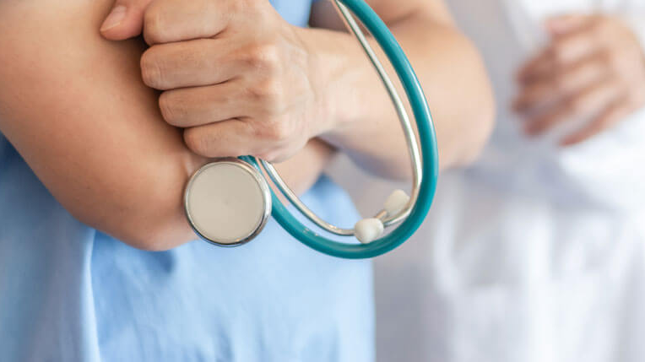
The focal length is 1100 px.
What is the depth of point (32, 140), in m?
0.557
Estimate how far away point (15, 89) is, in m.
0.549
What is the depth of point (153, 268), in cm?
62.3
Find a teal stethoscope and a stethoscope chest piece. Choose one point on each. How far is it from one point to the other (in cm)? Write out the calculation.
Teal stethoscope: pixel (241, 181), depth ≈ 56.3 cm
Stethoscope chest piece: pixel (227, 202), depth ≈ 56.5 cm
Offset in the image plane ≈ 1.3 cm
Depth offset = 56.5 - 56.3 = 0.2 cm
Distance = √(offset in the image plane² + depth offset²) = √(1.3² + 0.2²) = 1.3 cm
